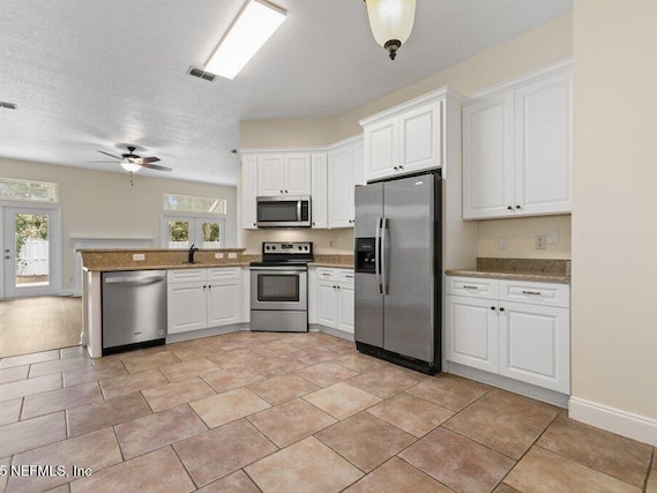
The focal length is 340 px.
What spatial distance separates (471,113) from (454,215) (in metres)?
0.95

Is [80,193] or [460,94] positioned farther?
[80,193]

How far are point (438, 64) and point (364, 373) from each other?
10.3 ft

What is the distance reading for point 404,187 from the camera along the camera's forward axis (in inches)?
124

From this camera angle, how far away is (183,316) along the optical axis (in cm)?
403

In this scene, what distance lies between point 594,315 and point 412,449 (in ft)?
4.66

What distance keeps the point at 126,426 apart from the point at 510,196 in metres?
3.28

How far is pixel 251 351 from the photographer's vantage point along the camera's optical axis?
3.64 metres

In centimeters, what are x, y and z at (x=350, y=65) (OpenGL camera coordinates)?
(23, 188, -353)

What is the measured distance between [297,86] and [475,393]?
143 inches

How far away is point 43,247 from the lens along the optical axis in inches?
298

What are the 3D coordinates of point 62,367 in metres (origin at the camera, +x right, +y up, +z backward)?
(-2.46, -1.12, -3.18)

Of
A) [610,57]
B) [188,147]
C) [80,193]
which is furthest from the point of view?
[80,193]

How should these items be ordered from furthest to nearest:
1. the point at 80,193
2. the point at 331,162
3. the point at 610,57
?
1. the point at 80,193
2. the point at 331,162
3. the point at 610,57

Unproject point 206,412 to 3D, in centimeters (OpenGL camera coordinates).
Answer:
(-83, -112, -231)

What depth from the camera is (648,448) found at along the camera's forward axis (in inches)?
74.1

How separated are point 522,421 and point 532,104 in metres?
2.37

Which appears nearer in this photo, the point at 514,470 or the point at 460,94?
the point at 514,470

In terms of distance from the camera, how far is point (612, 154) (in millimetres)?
2072

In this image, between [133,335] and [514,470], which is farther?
[133,335]

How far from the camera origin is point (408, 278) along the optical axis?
3109 millimetres

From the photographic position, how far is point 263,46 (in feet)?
10.5

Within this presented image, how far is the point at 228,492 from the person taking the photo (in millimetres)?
1563
